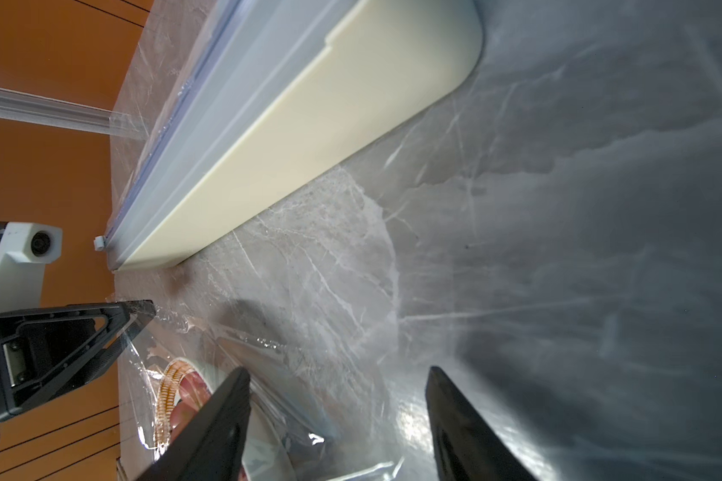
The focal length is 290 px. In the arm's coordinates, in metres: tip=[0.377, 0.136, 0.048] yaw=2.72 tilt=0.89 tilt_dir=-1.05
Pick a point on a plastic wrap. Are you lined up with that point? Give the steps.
Plastic wrap: pixel (306, 441)
Spot straight below the gripper: (401, 348)
Gap right in the picture ≈ -0.063 m
Gap up in the picture ≈ -0.069 m
Picture right, in the arm's axes = (cos(yaw), sin(yaw)) = (cos(2.72), sin(2.72)) = (-0.912, 0.409)
Picture up, in the arm's axes = (-sin(yaw), cos(yaw)) = (-0.409, -0.912)
Move = gap right · picture right + gap up · picture up = -0.063 · (-0.912, 0.409) + (-0.069) · (-0.409, -0.912) = (0.086, 0.037) m
Goal = tip + move = (0.377, 0.136) + (0.086, 0.037) = (0.463, 0.173) m
Distance to move = √(0.086² + 0.037²) = 0.094 m
Lined up (within 0.02 m)? 0.094 ≥ 0.02, so no
